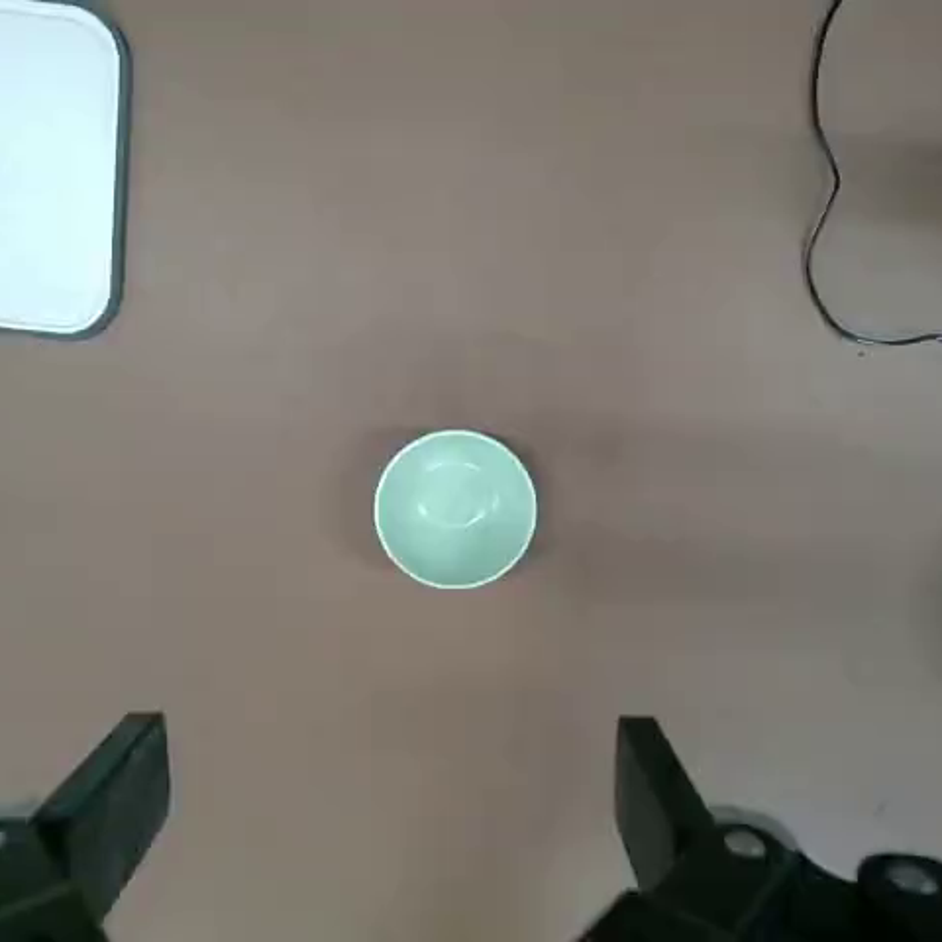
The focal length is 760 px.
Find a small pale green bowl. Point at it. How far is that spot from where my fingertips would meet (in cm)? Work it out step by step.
Where the fingertips would meet: pixel (396, 729), depth ≈ 15.6 cm
Small pale green bowl: pixel (458, 501), depth ≈ 60.2 cm
Forward = object depth - fingertip depth = 60.2 - 15.6 = 44.6 cm
Right of the fingertips ≈ 2.5 cm
Down from the fingertips ≈ -3.5 cm
Distance = sqrt(forward^2 + right^2 + down^2) = sqrt(44.6^2 + 2.5^2 + (-3.5)^2) = 44.8 cm
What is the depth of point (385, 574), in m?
0.63
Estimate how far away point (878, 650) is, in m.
0.63
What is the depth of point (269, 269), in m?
0.59
